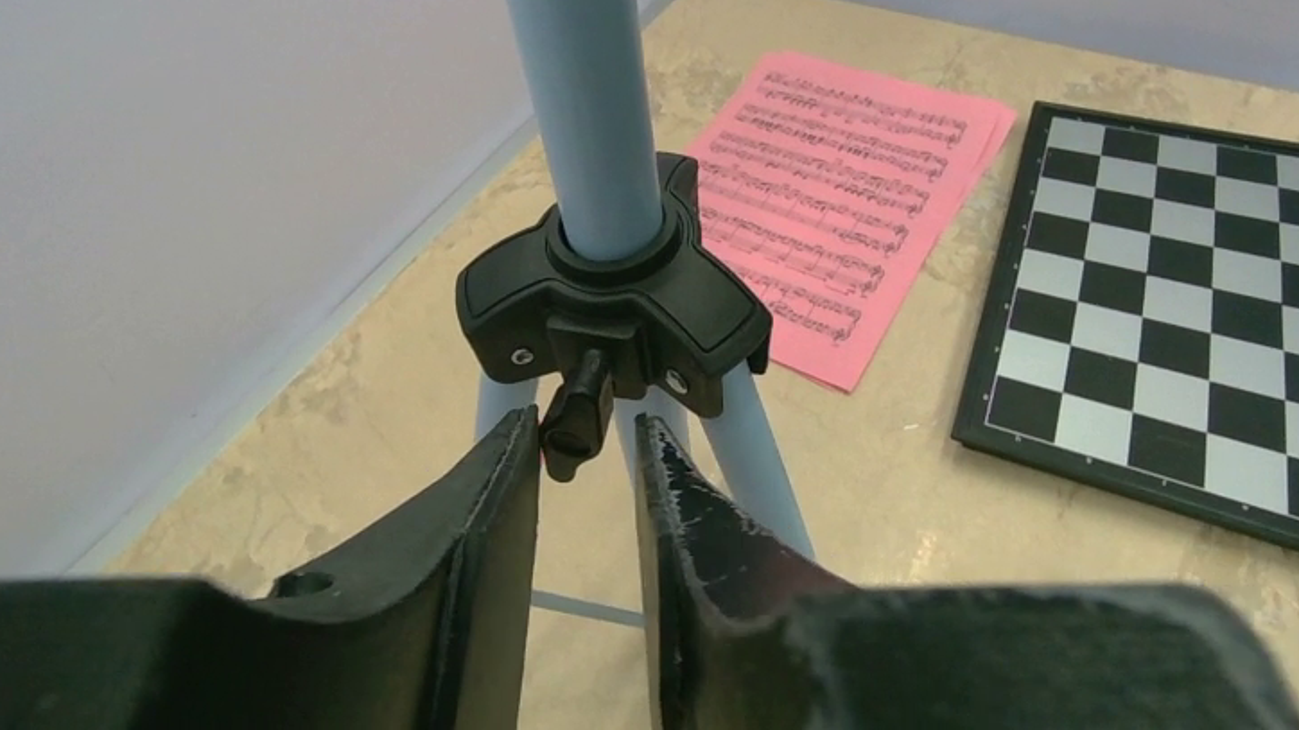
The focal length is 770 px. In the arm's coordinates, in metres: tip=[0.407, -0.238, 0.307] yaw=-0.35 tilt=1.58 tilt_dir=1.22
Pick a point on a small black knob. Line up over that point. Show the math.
Small black knob: pixel (573, 427)
Going straight down, the gripper lands at: (586, 432)
Offset right in the image ≈ 0.001 m
Offset up in the image ≈ -0.008 m
Image right, in the arm's axes = (cos(yaw), sin(yaw)) = (cos(-0.35), sin(-0.35)) = (0.939, -0.343)
Image up, in the arm's axes = (-sin(yaw), cos(yaw)) = (0.343, 0.939)
Move = offset right × image right + offset up × image up = 0.001 × (0.939, -0.343) + (-0.008) × (0.343, 0.939) = (-0.002, -0.008) m
Target = tip + move = (0.407, -0.238) + (-0.002, -0.008) = (0.405, -0.246) m
Distance to move = √((-0.002)² + (-0.008)²) = 0.008 m
Lined up to begin with (within 0.02 m)? 0.008 < 0.02, so yes
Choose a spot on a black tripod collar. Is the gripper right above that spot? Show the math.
Black tripod collar: pixel (609, 300)
Going straight down, the gripper lands at: (586, 432)
Offset right in the image ≈ 0.009 m
Offset up in the image ≈ 0.008 m
Image right, in the arm's axes = (cos(yaw), sin(yaw)) = (cos(-0.35), sin(-0.35)) = (0.939, -0.343)
Image up, in the arm's axes = (-sin(yaw), cos(yaw)) = (0.343, 0.939)
Move = offset right × image right + offset up × image up = 0.009 × (0.939, -0.343) + 0.008 × (0.343, 0.939) = (0.011, 0.004) m
Target = tip + move = (0.407, -0.238) + (0.011, 0.004) = (0.418, -0.234) m
Distance to move = √(0.011² + 0.004²) = 0.012 m
Lined up (within 0.02 m)? 0.012 < 0.02, so yes
